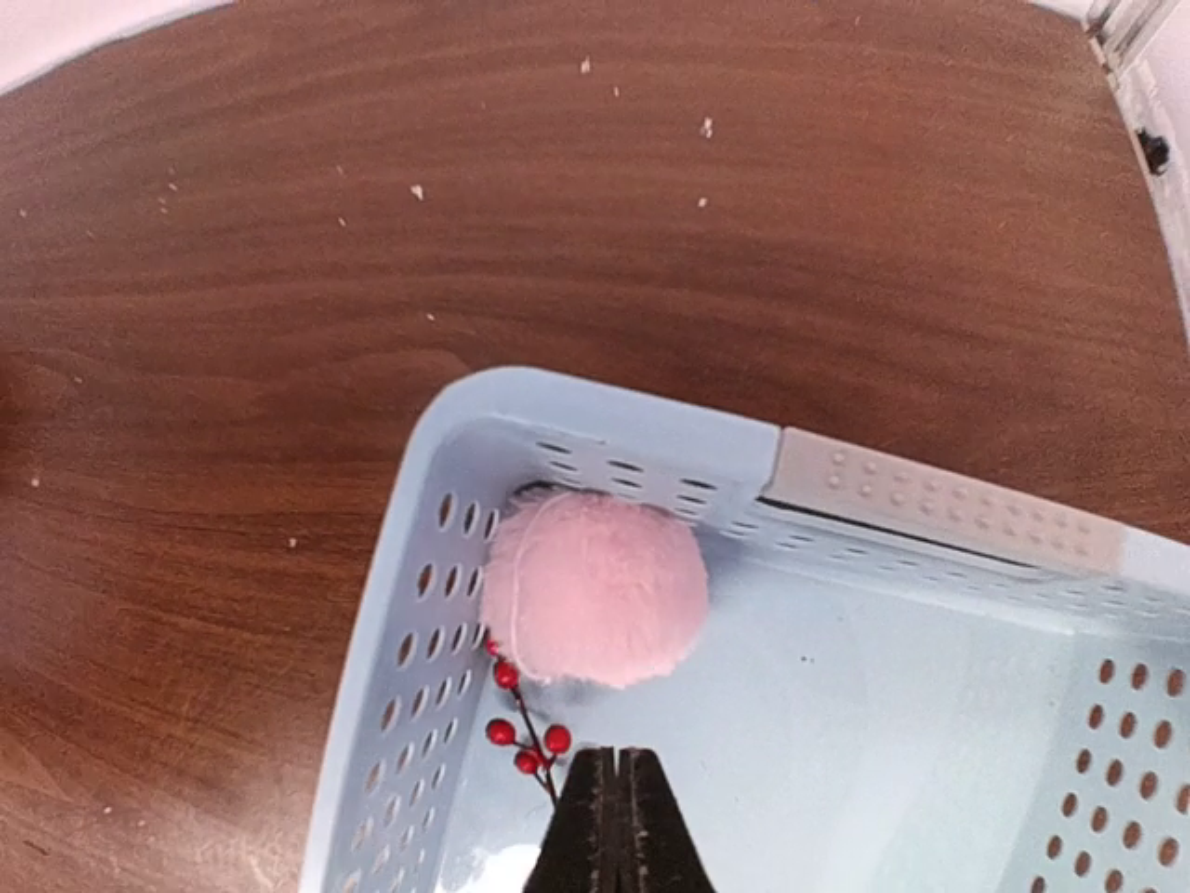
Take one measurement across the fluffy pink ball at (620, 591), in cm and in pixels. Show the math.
True size ≈ 5.6 cm
Edges: (485, 577), (706, 600)
Size in the image = √((706 − 485)² + (600 − 577)²) = 222 px
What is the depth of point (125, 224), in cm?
23.2
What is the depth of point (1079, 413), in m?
0.186
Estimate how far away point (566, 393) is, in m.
0.113
